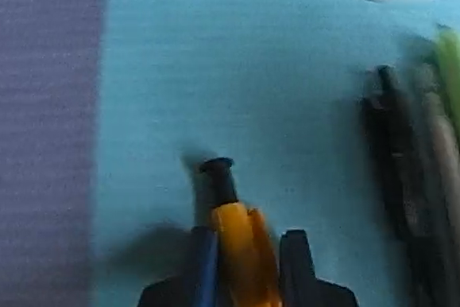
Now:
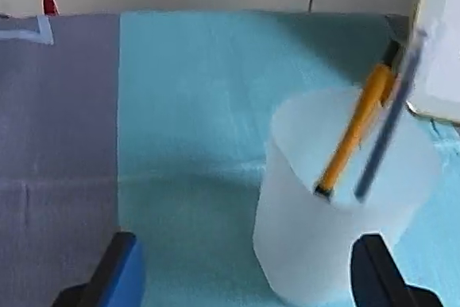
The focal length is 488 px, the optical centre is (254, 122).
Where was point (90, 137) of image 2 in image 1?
out of view
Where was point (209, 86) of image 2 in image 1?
out of view
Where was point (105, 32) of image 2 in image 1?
out of view
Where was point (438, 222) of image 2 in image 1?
out of view
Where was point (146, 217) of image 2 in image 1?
out of view
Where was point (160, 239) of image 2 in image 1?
out of view
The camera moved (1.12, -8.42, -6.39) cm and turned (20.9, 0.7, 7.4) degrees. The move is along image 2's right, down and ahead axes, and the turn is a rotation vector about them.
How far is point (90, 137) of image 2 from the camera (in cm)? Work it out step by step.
Match in image 1: out of view, so can't triangulate
Depth: about 31.3 cm
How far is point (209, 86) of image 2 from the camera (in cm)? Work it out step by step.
Match in image 1: out of view, so can't triangulate
Depth: about 36.4 cm
